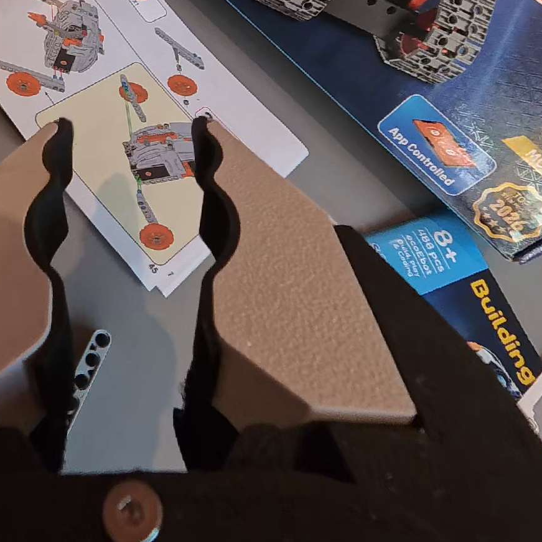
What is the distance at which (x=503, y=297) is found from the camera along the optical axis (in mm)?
313

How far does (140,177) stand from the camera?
22.3 cm

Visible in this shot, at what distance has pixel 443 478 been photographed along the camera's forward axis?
6.9 centimetres

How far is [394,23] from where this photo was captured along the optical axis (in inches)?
9.84

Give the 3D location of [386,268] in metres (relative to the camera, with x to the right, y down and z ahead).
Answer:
(0.018, -0.001, 0.094)

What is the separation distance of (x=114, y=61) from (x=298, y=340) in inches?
8.14

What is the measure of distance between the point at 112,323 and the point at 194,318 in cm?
3.6

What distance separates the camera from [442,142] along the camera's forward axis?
273 mm

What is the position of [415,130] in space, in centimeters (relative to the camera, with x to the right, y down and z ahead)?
(7.1, -7.3, 27.3)

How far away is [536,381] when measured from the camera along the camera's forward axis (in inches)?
11.99

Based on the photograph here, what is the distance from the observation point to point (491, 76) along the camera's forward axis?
25.3 centimetres

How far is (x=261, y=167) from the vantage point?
0.367ft

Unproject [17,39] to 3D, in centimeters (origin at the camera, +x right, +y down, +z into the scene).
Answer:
(-11.7, -10.7, 20.0)

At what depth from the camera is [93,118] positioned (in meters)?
0.22
